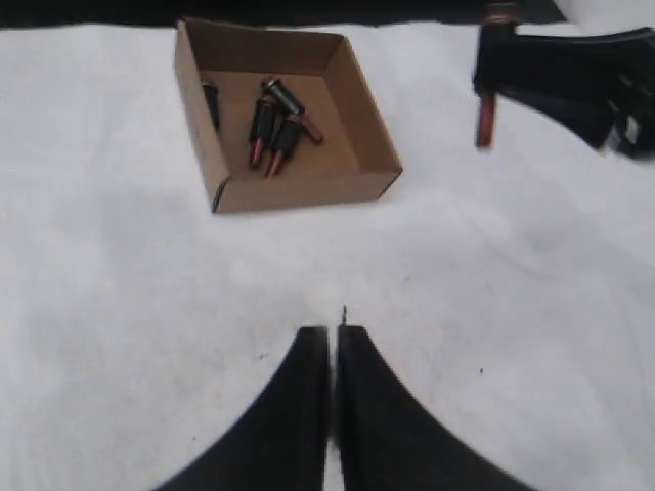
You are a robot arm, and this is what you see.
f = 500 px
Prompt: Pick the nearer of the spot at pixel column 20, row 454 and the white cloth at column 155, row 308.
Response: spot at pixel column 20, row 454

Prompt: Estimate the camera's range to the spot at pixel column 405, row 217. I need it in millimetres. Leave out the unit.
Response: 434

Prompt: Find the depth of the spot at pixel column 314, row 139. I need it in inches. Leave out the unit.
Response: 17.1

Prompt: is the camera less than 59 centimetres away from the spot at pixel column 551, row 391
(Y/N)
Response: Y

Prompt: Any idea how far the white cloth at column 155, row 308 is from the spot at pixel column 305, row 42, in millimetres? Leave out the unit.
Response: 267

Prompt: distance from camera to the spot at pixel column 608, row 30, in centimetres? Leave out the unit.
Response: 62.1

